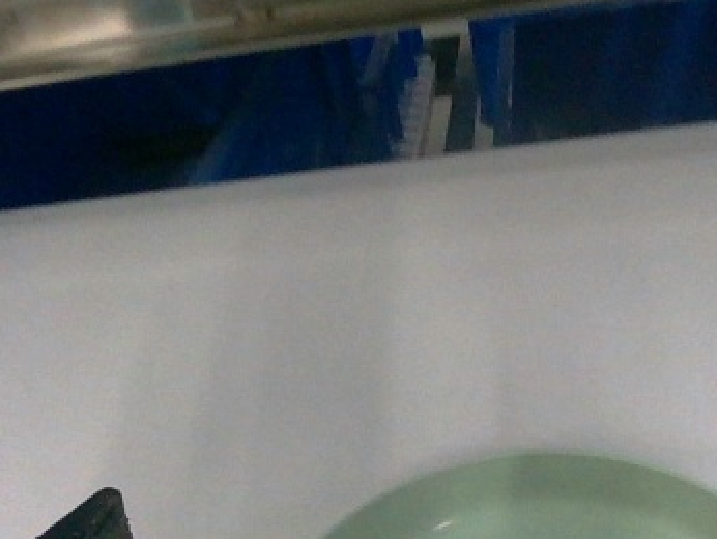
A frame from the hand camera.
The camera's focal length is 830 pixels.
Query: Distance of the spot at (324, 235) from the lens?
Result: 0.395 m
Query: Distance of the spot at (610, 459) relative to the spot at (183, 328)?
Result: 0.198 m
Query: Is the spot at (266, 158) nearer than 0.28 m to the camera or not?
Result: no
